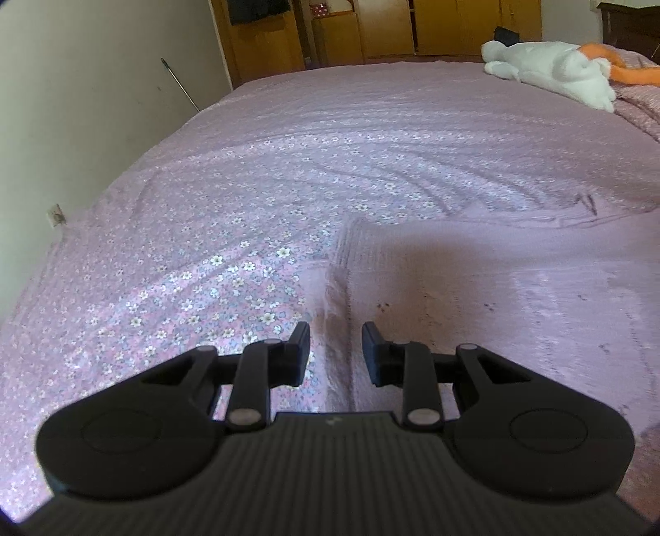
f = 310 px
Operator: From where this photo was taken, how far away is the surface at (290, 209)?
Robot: around 33.3 cm
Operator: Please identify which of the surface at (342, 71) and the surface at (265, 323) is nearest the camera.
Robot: the surface at (265, 323)
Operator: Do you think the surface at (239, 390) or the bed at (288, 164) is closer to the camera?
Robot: the surface at (239, 390)
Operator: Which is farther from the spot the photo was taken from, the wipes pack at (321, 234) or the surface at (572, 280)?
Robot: not found
